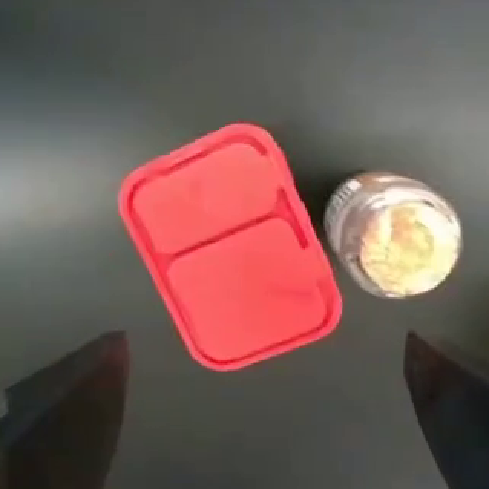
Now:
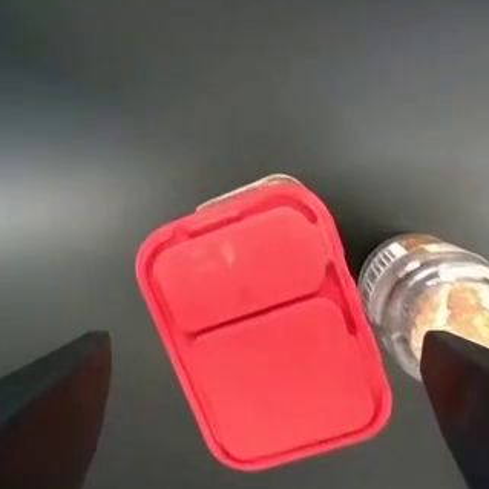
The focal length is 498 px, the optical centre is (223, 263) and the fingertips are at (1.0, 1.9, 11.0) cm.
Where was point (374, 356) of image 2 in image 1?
[325, 267]
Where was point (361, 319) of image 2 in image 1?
[311, 235]
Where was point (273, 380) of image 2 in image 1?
[241, 291]
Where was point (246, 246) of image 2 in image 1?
[209, 178]
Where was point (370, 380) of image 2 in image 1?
[321, 287]
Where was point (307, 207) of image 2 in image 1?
[259, 143]
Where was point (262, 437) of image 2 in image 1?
[236, 341]
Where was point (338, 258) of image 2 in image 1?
[287, 184]
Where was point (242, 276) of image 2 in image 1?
[208, 204]
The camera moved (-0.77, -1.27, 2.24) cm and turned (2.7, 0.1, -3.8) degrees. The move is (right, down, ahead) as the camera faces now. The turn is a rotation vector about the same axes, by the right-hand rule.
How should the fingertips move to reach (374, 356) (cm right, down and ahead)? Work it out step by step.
Same point in image 1: (325, 267)
Lens distortion: small
Corrected for the turn = (325, 267) rotated by (-2.7, -0.1, 3.8) degrees = (323, 297)
Shift in y = 297 - 356 = -59 px
Pixels from centre = 297 - 263 = 34 px
Depth = (focal length × move down - pixels from centre × move ahead) / shift = (498 × (-1.27) - 34 × 2.24) / (-59) = (-632.46 - 76.16) / (-59) = -708.62 / (-59) = 12.0 cm
Right of the camera = (x - centre x) × depth / focal length = (374 - 223) × 12.0 / 498 = 3.6 cm
Down from the camera = (y - centre y) × depth / focal length = (356 - 263) × 12.0 / 498 = 2.2 cm
Offset = (right, down, depth) - fingertips = (3.6, 2.2, 12.0) - (1.0, 1.9, 11.0) = (2.6, 0.3, 1.0) cm
Between the fingers? maybe
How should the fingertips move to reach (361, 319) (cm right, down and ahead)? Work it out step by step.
Same point in image 1: (311, 235)
Lens distortion: small
Corrected for the turn = (311, 235) rotated by (-2.7, -0.1, 3.8) degrees = (311, 264)
Shift in y = 264 - 319 = -55 px
Pixels from centre = 264 - 263 = 1 px
Depth = (focal length × move down - pixels from centre × move ahead) / shift = (498 × (-1.27) - 1 × 2.24) / (-55) = (-632.46 - 2.24) / (-55) = -634.7 / (-55) = 11.5 cm
Right of the camera = (x - centre x) × depth / focal length = (361 - 223) × 11.5 / 498 = 3.2 cm
Down from the camera = (y - centre y) × depth / focal length = (319 - 263) × 11.5 / 498 = 1.3 cm
Offset = (right, down, depth) - fingertips = (3.2, 1.3, 11.5) - (1.0, 1.9, 11.0) = (2.2, -0.6, 0.5) cm
Between the fingers? maybe
